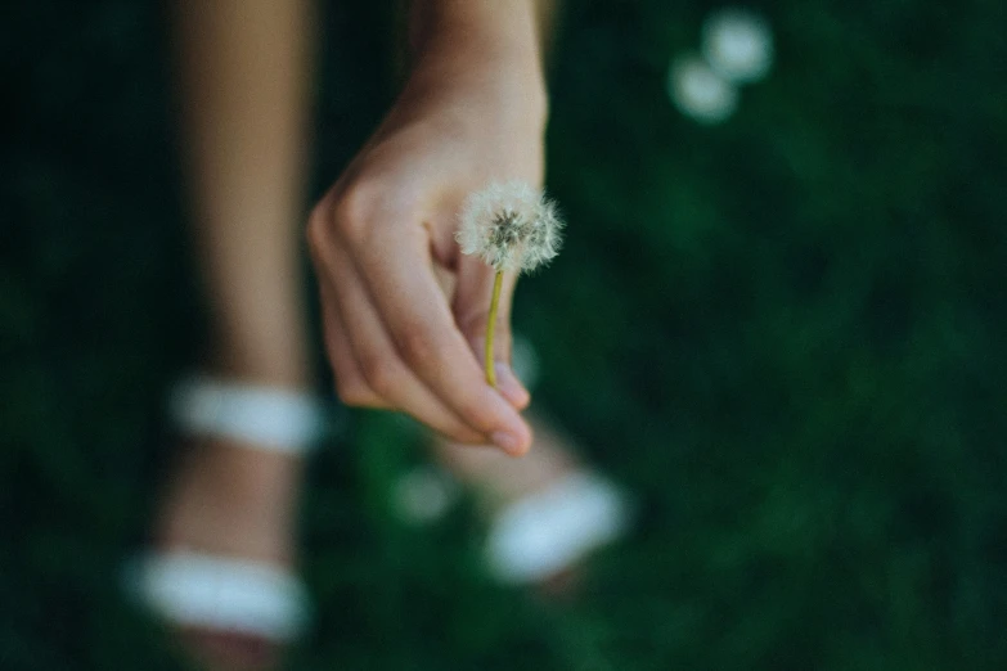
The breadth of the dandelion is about three centimetres.
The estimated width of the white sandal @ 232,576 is nine centimetres.
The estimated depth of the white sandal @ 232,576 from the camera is seventy-five centimetres.
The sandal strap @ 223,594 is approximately four centimetres in width.
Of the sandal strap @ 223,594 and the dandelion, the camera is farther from the sandal strap.
